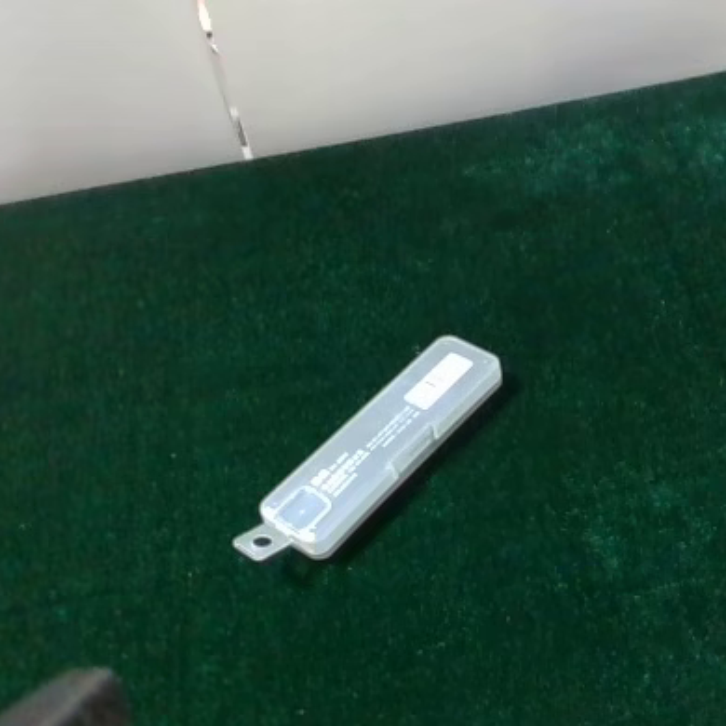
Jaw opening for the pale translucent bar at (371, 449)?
Roughly 3.9 centimeters
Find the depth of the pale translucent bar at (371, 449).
Roughly 49.4 centimeters
